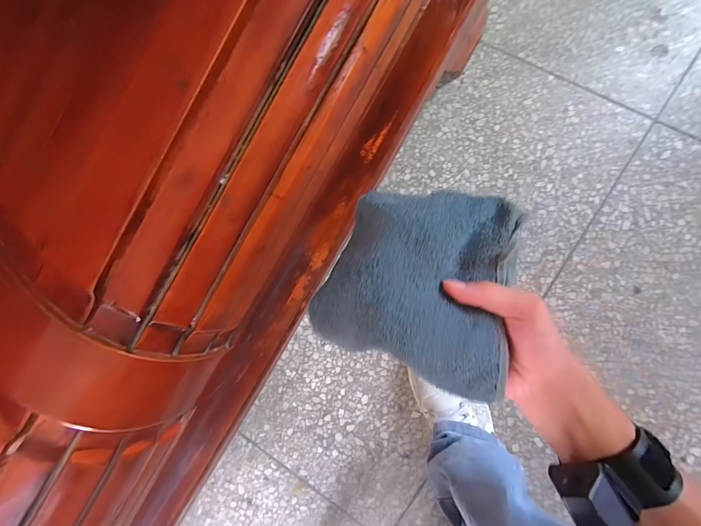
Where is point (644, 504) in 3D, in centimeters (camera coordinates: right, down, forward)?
(20.2, 16.6, 20.5)

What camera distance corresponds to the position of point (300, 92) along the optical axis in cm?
22.2

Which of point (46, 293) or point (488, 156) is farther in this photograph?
point (488, 156)

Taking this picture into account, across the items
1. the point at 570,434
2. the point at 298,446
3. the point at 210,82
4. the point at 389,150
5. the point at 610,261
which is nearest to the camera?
the point at 210,82

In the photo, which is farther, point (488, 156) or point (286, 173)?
point (488, 156)

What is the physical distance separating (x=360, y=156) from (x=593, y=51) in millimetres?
487

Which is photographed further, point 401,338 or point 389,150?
point 389,150

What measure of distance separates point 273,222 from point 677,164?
64.9 centimetres

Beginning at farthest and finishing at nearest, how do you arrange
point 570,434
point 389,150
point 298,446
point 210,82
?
1. point 298,446
2. point 389,150
3. point 570,434
4. point 210,82

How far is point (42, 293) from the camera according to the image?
8.87 inches

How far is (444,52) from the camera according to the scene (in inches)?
13.58

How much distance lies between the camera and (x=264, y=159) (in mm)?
228

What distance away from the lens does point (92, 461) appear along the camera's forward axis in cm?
23.9

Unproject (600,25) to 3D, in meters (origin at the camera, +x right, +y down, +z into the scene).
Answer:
(0.422, -0.401, 0.505)

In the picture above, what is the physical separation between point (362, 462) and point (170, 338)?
17.67 inches

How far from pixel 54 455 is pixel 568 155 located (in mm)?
734

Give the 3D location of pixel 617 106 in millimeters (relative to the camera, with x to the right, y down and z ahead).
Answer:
(444, -260, 497)

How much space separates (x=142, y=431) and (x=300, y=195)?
250 mm

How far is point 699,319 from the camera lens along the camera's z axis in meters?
0.472

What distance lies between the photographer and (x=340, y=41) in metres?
0.225

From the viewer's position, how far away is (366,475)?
53.1cm

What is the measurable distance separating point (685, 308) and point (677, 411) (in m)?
0.161

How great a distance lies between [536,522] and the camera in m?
0.316
